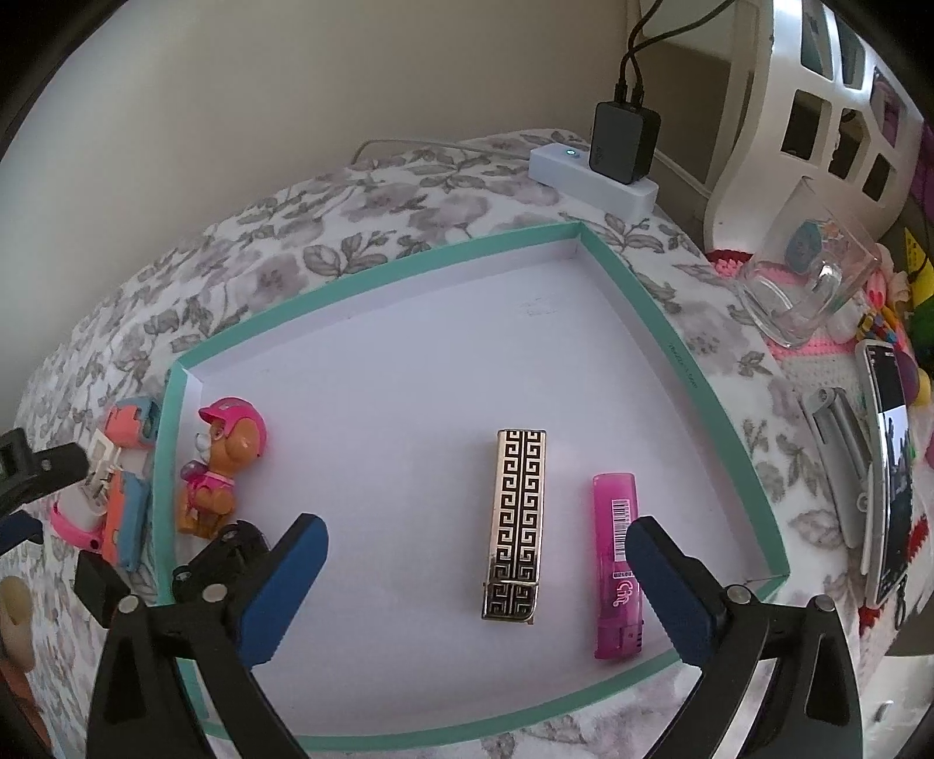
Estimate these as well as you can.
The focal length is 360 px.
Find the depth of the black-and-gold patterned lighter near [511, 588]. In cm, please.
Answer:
The black-and-gold patterned lighter near [511, 588] sits about 12.3 cm away.
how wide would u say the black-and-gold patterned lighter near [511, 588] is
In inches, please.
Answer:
0.8 in wide.
